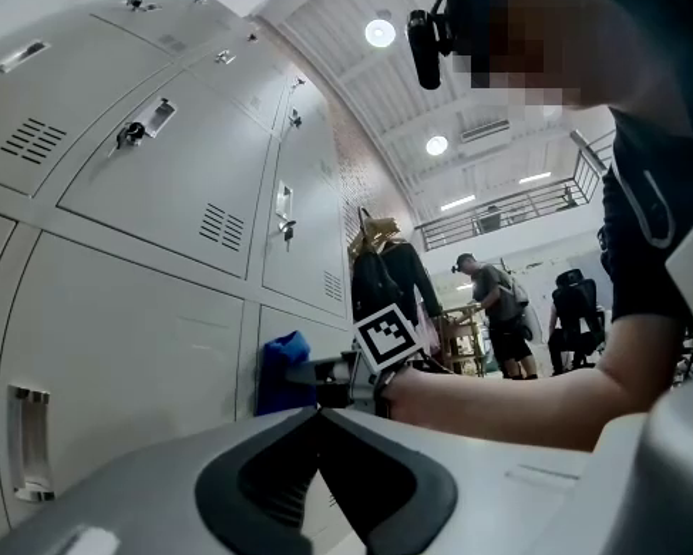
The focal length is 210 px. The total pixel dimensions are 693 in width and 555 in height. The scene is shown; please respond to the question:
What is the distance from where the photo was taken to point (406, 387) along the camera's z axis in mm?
202

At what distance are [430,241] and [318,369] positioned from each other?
5.56m

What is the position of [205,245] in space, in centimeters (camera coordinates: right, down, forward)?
(-19.4, -5.0, 26.2)

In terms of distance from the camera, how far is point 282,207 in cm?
44.4

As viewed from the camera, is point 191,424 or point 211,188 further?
point 211,188

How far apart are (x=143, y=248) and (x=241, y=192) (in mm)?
207

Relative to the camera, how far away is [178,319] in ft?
0.66

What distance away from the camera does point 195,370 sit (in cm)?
19.6

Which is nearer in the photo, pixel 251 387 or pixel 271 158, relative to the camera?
pixel 251 387

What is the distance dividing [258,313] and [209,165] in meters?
0.26

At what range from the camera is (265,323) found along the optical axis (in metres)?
0.32

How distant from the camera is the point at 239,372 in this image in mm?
246

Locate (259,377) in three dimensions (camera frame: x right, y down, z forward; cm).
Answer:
(-12.3, 14.3, 26.9)

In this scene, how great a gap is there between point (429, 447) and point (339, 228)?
0.67m

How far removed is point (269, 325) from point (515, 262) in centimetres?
526.2

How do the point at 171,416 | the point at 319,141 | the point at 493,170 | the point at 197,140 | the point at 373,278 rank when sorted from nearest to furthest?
the point at 171,416 → the point at 197,140 → the point at 319,141 → the point at 373,278 → the point at 493,170

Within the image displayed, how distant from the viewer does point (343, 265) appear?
637 millimetres

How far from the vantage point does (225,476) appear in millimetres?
35

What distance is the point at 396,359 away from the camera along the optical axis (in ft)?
0.70

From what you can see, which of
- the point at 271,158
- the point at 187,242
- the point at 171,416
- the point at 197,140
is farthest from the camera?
the point at 271,158

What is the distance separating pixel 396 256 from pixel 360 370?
128.7 cm

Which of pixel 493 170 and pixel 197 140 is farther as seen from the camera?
pixel 493 170

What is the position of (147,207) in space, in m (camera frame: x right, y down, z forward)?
(-0.241, -0.097, 0.198)
